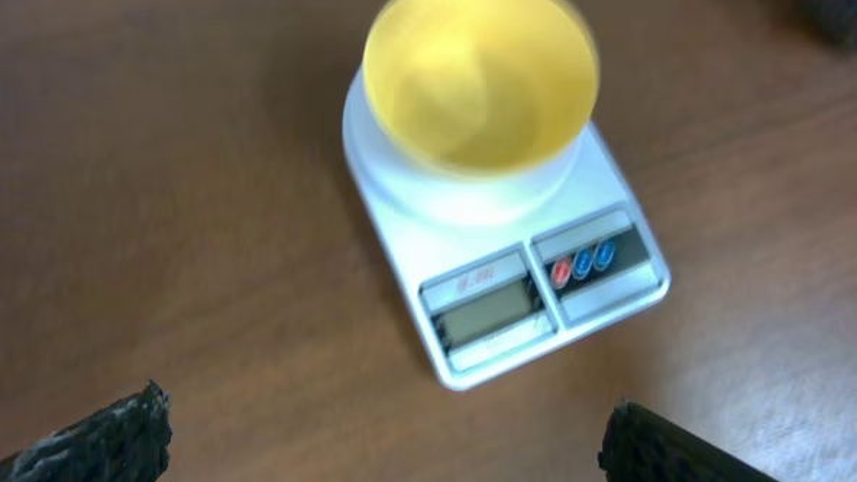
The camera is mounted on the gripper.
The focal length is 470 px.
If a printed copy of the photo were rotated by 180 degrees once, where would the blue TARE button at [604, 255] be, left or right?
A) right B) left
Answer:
B
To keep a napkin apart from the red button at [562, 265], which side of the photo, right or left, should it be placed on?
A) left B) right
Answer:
A
